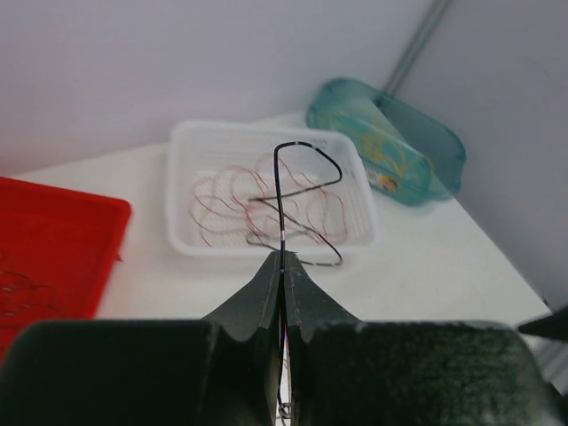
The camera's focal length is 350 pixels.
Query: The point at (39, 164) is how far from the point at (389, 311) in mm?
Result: approx. 676mm
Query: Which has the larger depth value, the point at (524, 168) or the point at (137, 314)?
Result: the point at (524, 168)
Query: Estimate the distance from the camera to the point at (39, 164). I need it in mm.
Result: approx. 607mm
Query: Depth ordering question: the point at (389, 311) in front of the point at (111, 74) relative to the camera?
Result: no
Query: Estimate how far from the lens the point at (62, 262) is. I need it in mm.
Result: approx. 531mm
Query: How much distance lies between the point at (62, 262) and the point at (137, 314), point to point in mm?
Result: approx. 142mm
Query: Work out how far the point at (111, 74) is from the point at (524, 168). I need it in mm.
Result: approx. 833mm
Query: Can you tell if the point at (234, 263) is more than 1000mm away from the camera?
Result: no
